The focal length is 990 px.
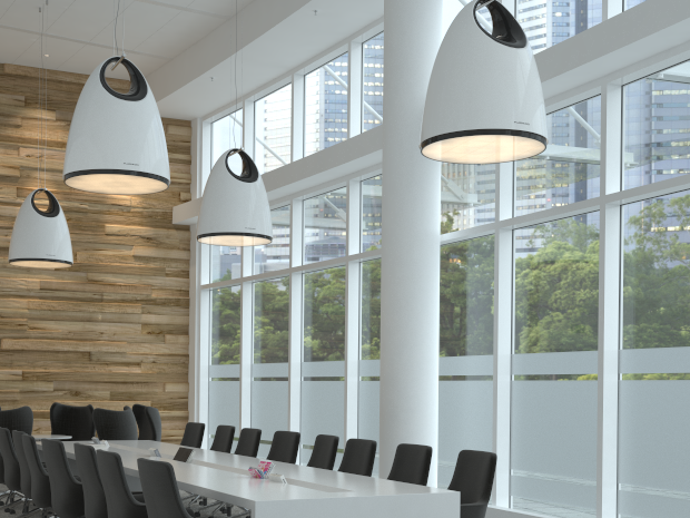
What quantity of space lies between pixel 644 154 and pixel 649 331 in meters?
1.58

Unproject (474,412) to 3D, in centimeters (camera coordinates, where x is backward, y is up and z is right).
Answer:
(-1102, -172, 145)

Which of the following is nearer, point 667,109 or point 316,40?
point 667,109

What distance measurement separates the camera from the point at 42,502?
8452mm

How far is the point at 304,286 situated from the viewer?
14.7 m

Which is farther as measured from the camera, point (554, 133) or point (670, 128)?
point (554, 133)

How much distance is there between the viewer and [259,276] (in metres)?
15.6

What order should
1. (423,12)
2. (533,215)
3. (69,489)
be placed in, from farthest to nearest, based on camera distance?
(423,12), (533,215), (69,489)

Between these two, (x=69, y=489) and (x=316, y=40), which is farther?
(x=316, y=40)

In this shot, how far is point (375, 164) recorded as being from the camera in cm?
1296

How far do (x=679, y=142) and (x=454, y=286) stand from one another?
3.46 metres

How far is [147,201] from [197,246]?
46.1 inches

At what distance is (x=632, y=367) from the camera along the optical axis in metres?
8.98

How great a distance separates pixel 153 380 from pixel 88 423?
2352 millimetres

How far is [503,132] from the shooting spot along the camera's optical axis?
669 cm

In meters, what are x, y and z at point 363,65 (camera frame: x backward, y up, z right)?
(-13.78, 2.57, 0.23)

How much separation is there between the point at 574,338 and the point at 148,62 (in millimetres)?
9597

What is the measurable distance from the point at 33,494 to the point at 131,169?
3061mm

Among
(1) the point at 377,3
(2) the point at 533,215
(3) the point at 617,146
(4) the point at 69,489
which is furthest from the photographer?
(1) the point at 377,3

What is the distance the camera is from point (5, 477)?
32.8ft

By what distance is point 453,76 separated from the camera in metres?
6.86

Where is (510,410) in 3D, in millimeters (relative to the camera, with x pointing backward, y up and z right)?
(-10483, -1606, 1755)

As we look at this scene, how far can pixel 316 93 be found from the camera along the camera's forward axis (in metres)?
14.8
